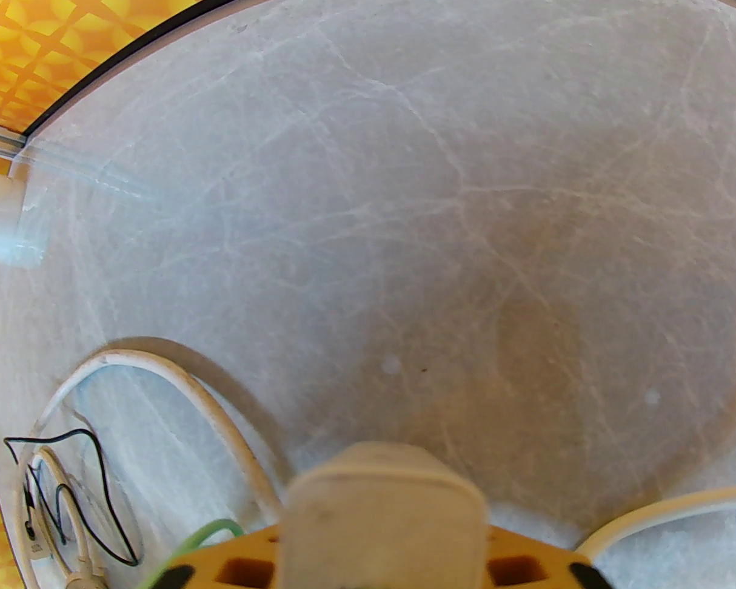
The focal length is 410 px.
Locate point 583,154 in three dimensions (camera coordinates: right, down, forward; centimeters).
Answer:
(6.3, -4.2, 10.2)

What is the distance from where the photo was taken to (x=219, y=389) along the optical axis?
14.0 centimetres

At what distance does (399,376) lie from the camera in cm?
11.5

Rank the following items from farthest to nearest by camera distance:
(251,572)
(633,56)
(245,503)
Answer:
(245,503), (633,56), (251,572)

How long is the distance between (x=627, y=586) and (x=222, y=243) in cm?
18.6

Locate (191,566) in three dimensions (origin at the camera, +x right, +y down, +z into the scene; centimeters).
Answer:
(-3.4, 5.1, 5.8)

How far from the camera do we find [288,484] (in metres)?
0.124

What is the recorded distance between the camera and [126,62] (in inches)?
8.53

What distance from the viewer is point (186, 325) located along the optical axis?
0.149 meters

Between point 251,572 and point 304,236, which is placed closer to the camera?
point 251,572

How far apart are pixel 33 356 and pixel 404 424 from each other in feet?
0.913

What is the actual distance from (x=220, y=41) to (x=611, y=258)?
0.204 metres

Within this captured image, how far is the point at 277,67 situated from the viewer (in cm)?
15.0

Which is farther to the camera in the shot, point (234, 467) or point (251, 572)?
point (234, 467)

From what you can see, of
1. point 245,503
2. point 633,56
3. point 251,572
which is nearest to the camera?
point 251,572

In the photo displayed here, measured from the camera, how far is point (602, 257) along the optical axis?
3.84 inches

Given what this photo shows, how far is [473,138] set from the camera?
11.5 cm

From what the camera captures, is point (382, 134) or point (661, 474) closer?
point (661, 474)

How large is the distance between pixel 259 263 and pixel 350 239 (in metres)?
0.035

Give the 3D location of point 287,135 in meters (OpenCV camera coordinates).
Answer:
(-0.030, -0.060, 0.142)

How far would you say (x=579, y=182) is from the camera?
0.102 m

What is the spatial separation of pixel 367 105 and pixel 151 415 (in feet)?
0.500

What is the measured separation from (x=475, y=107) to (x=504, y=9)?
0.167 feet
